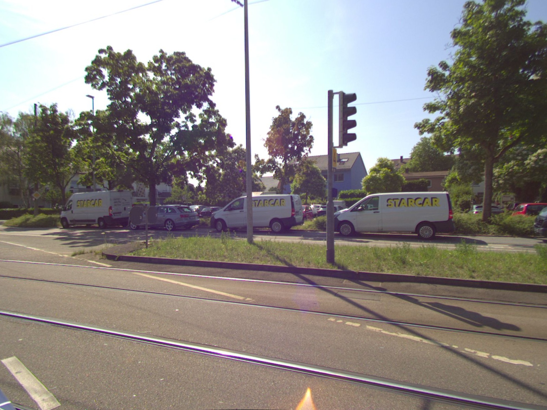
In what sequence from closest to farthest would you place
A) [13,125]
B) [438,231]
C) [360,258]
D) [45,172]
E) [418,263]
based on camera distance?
[418,263]
[360,258]
[438,231]
[45,172]
[13,125]

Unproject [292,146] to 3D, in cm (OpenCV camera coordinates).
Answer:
(107, -326, 1967)

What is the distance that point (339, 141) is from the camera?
7290 millimetres

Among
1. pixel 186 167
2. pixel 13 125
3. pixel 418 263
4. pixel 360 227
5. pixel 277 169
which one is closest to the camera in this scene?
pixel 418 263

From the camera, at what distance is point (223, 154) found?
25.7 metres

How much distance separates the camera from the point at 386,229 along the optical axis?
48.8 ft

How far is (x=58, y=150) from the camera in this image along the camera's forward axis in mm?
27079

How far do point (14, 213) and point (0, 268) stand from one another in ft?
131

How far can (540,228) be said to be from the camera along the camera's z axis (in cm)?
1327

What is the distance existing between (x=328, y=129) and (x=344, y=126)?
349 millimetres

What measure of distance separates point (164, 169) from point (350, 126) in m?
19.4

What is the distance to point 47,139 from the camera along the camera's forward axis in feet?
87.1

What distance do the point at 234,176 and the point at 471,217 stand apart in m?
34.0

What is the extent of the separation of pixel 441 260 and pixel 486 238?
8.89 m

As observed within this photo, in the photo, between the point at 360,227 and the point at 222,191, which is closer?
the point at 360,227

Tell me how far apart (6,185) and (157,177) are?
27.8m

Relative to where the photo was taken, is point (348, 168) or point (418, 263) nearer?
point (418, 263)

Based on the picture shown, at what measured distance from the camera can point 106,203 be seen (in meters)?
21.4

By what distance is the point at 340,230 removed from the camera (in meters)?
15.6

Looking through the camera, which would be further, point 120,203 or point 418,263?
point 120,203

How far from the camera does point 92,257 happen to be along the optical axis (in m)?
9.28

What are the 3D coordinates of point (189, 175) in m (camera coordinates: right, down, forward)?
(-6.10, -2.10, 24.29)

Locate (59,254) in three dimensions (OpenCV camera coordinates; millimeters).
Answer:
(-6465, 1465, 9838)
